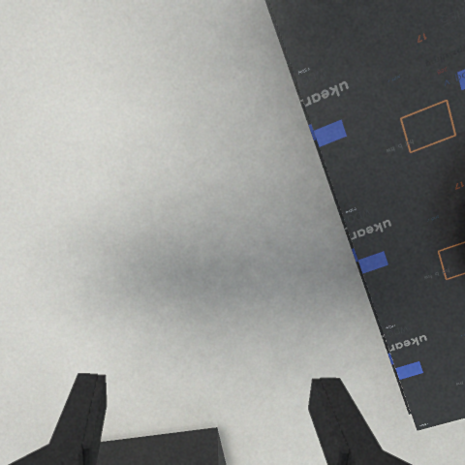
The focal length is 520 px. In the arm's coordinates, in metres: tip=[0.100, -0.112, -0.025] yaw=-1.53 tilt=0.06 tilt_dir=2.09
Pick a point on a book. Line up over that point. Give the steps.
Book: at (434, 172)
Where the gripper would land: (206, 274)
Gap right in the image ~ 0.073 m
Gap up in the image ~ 0.046 m
Image right, in the arm's axes = (cos(yaw), sin(yaw)) = (cos(-1.53), sin(-1.53)) = (0.041, -0.999)
Image up, in the arm's axes = (-sin(yaw), cos(yaw)) = (0.999, 0.041)
Move = gap right * image right + gap up * image up = 0.073 * (0.041, -0.999) + 0.046 * (0.999, 0.041) = (0.049, -0.071) m
Goal = tip + move = (0.100, -0.112) + (0.049, -0.071) = (0.149, -0.183) m
Length of the move = sqrt(0.049**2 + (-0.071)**2) = 0.086 m
Lined up before moving (within 0.02 m)? 0.086 >= 0.02, so no
